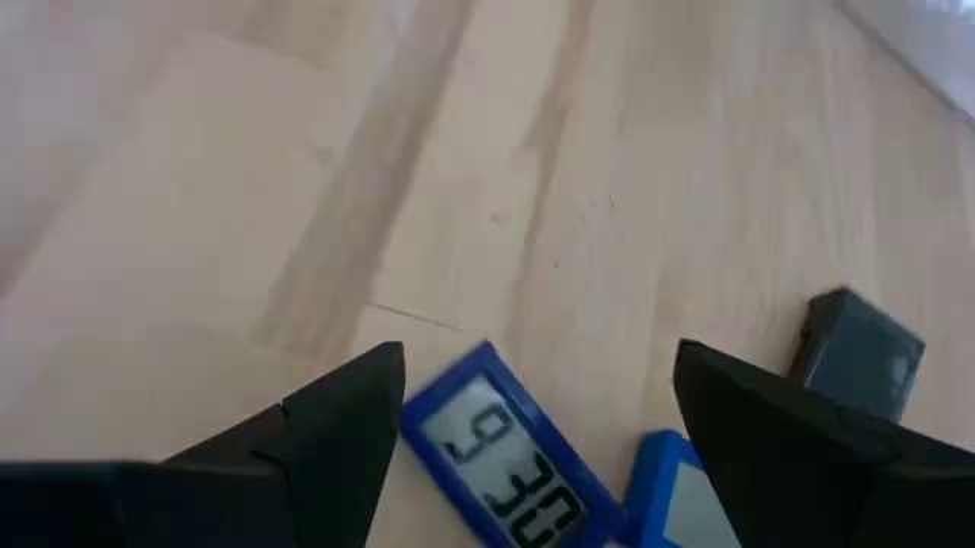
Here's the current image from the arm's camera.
After a quarter turn to the left, which edge would the dark grey rectangle located at column 861, row 350 be closer to, the top or bottom? Answer: top
If a robot misplaced the digit display located at column 488, row 455 onto the dark grey rectangle located at column 861, row 350's location, which direction in the image fixes it, left or right? Answer: left
